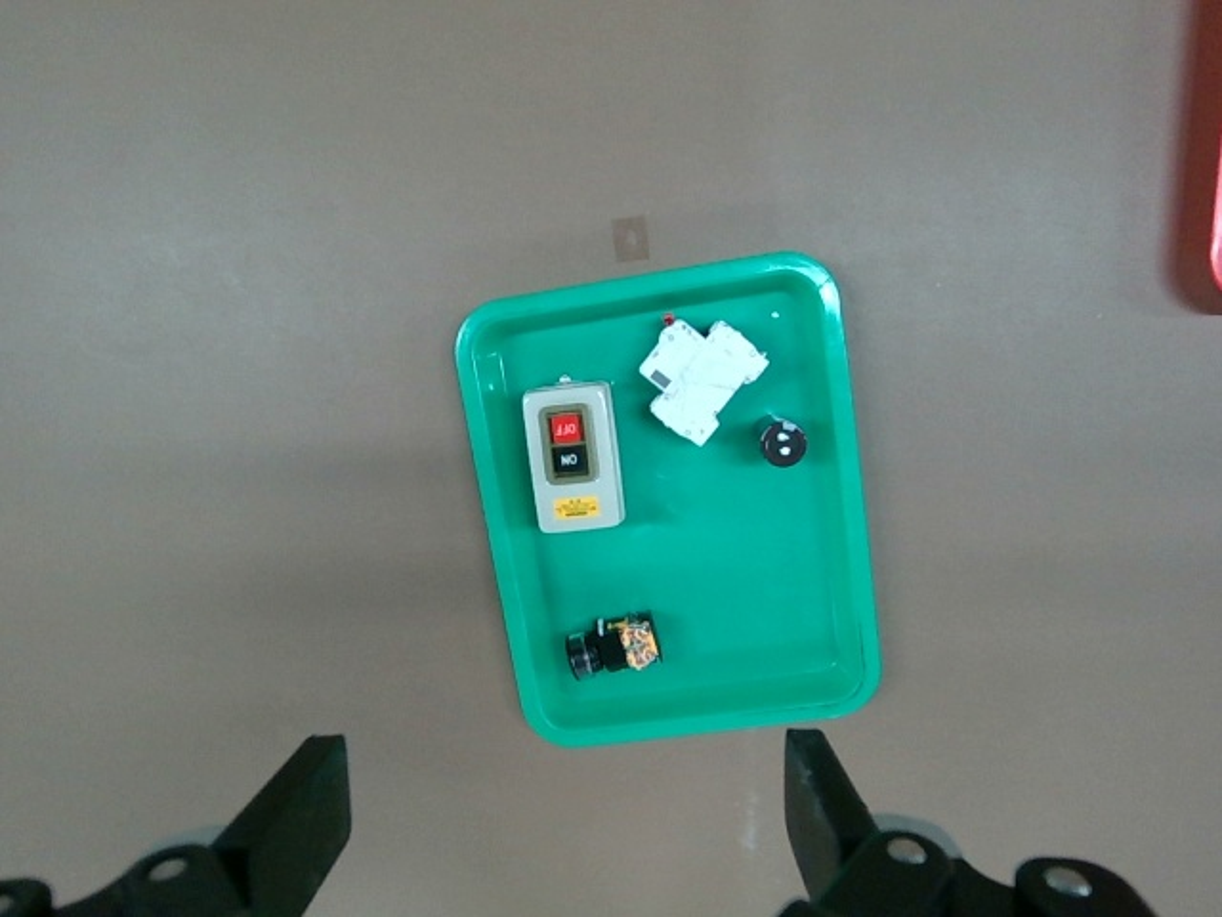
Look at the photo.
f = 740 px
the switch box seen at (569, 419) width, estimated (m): 0.059
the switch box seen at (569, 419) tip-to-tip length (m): 0.099
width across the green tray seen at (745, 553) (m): 0.261
